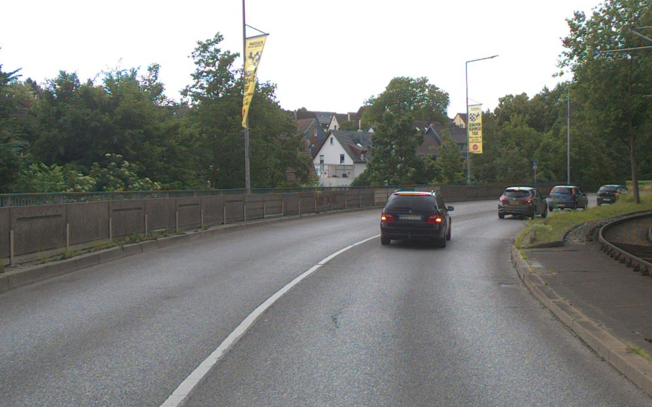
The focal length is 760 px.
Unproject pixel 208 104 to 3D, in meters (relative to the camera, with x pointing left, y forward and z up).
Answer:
(6.21, 40.30, 5.00)

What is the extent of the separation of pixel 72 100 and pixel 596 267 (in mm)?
26780

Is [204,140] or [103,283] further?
[204,140]

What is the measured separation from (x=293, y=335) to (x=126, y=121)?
84.5 ft

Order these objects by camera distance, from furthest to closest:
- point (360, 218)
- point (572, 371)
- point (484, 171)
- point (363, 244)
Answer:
point (484, 171) → point (360, 218) → point (363, 244) → point (572, 371)

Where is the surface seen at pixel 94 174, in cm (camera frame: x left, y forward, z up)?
(909, 3011, 110)

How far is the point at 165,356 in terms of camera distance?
6.98 m

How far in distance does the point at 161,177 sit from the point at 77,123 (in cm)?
403

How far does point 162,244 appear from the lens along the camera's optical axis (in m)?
17.9

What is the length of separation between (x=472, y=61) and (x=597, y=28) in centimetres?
1585

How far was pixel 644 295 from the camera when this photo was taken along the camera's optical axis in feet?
32.4

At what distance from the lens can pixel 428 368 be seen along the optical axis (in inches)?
262

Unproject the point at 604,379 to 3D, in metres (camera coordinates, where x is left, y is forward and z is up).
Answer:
(-2.32, 6.27, -1.40)

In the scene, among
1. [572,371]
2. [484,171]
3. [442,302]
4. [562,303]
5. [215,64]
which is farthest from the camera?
[484,171]

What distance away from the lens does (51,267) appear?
486 inches

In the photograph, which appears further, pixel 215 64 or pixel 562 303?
pixel 215 64

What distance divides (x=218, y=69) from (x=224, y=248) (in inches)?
984

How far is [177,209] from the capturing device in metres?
20.4

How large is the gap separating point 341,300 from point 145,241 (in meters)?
8.00

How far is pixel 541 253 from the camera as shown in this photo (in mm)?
16860

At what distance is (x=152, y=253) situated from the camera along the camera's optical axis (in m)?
16.7

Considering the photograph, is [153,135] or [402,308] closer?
[402,308]

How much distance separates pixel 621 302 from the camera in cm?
954
